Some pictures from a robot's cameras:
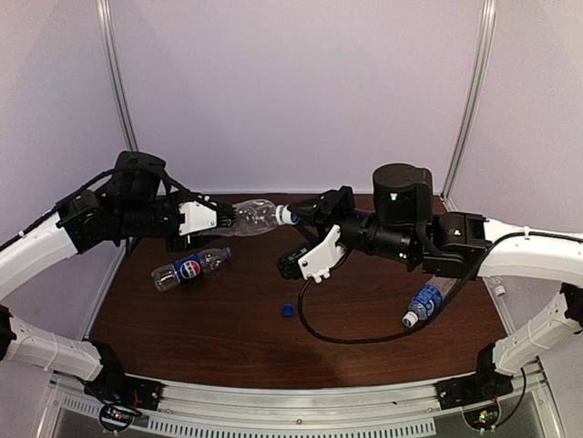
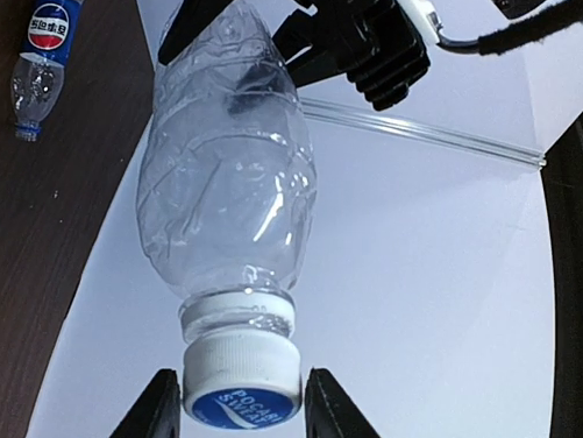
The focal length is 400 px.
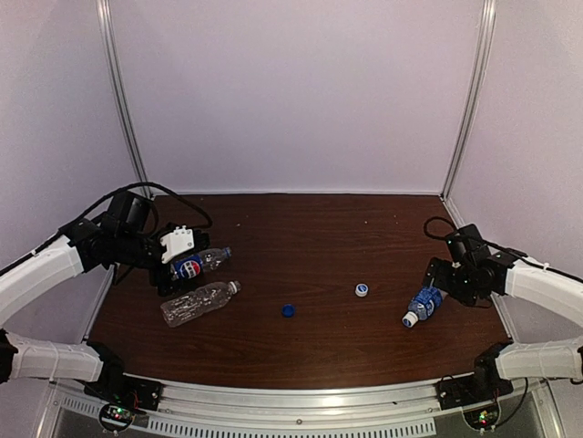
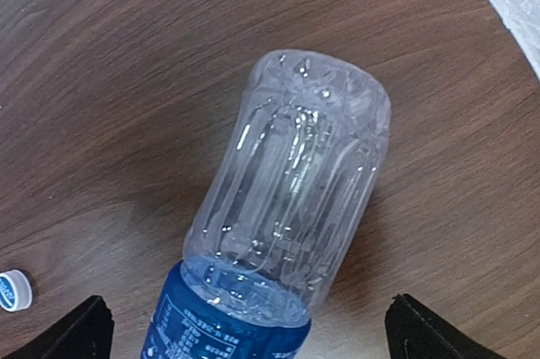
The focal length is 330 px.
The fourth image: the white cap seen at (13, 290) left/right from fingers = 16cm to the left
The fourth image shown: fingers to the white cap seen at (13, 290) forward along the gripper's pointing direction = 6cm
